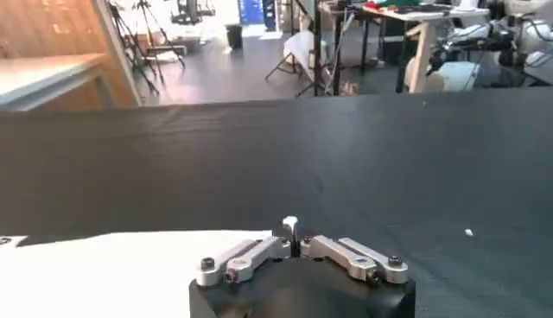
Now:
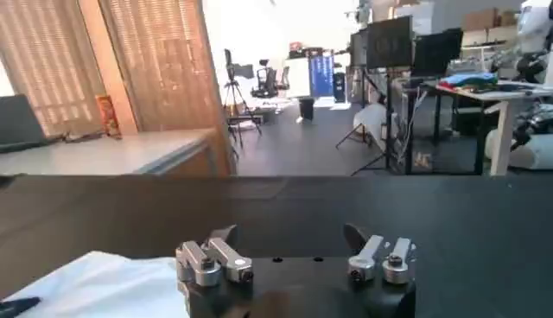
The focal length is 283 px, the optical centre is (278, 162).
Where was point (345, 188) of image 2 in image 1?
[244, 113]
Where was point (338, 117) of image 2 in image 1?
[268, 47]
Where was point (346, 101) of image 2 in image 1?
[277, 30]
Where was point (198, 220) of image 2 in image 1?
[39, 168]
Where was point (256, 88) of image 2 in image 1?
[176, 13]
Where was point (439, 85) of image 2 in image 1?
[365, 6]
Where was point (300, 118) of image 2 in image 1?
[228, 49]
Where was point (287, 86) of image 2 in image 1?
[213, 12]
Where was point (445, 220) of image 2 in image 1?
[353, 143]
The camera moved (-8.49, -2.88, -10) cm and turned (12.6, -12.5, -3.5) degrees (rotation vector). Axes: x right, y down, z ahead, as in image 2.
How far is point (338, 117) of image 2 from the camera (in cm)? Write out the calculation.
Same point in image 1: (268, 47)
Lens distortion: small
Without the rotation = (268, 47) rotated by (-12.6, 12.5, 3.5) degrees = (334, 115)
Shift in x = 334 - 338 = -4 px, too small to triangulate
Depth ~ 529.1 cm
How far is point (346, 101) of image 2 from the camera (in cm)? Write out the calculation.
Same point in image 1: (277, 30)
Lens distortion: small
Without the rotation = (277, 30) rotated by (-12.6, 12.5, 3.5) degrees = (344, 100)
Shift in x = 344 - 346 = -2 px, too small to triangulate
Depth ~ 656.5 cm
